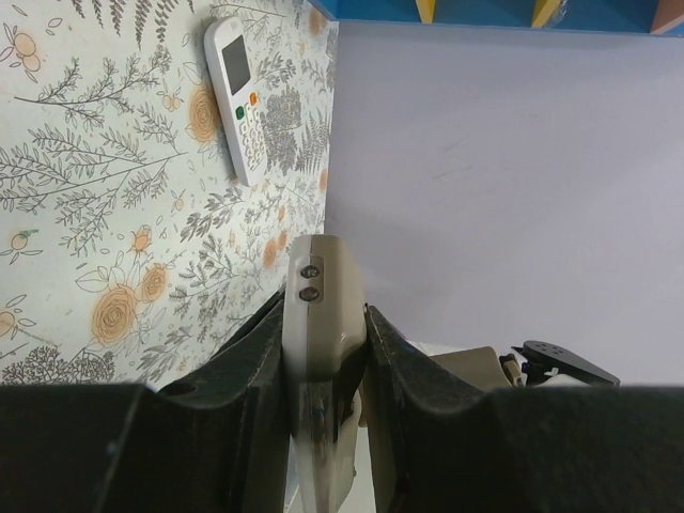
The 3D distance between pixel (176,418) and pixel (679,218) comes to 81 centimetres.
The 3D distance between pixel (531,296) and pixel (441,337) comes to 18 centimetres.
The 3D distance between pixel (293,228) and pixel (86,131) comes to 37 centimetres.
